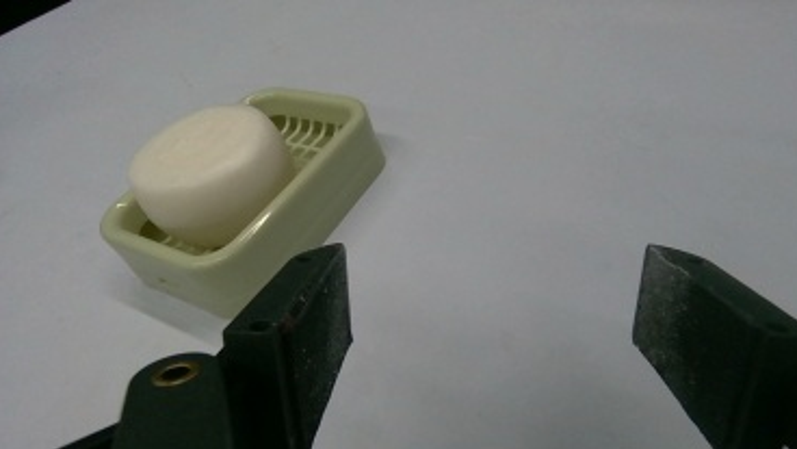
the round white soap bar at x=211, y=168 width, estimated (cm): 6
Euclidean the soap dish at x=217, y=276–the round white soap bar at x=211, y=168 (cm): 4
